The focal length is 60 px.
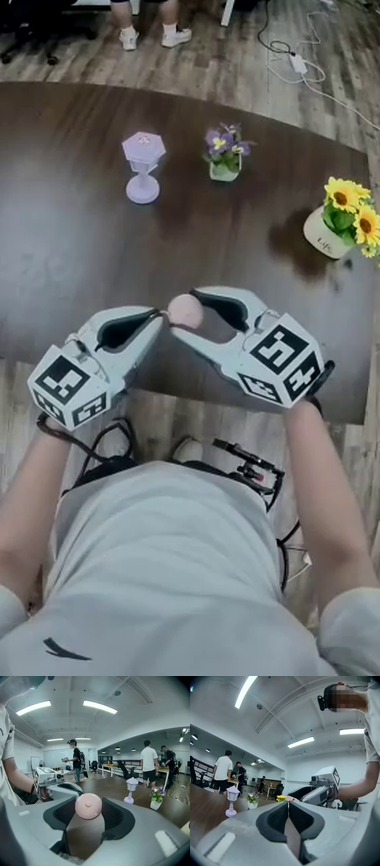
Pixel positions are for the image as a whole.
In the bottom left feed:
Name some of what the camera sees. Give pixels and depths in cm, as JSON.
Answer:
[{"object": "pink case", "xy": [89, 806], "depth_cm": 9.2}]

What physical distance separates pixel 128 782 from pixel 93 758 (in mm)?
5382

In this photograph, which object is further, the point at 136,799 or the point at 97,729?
the point at 97,729

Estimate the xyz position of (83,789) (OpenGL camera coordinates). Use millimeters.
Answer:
(-124, -211, -599)

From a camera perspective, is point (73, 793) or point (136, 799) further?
point (136, 799)

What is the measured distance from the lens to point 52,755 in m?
3.78

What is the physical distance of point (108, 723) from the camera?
316.4 cm

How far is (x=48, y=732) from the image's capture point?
9.262ft

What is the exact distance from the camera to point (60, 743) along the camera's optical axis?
13.055 ft

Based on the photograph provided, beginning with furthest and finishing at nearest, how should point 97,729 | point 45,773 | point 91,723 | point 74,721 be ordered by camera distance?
point 97,729 > point 91,723 > point 74,721 > point 45,773

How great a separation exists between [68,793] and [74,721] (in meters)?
4.14

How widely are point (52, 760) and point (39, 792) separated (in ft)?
16.63

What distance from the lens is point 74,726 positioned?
124.22 inches

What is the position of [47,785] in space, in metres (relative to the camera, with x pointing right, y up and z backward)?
(-0.137, -0.043, -0.127)

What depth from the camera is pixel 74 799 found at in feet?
0.30

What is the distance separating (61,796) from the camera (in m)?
0.11

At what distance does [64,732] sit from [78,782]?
4615mm

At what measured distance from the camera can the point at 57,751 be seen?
3940mm
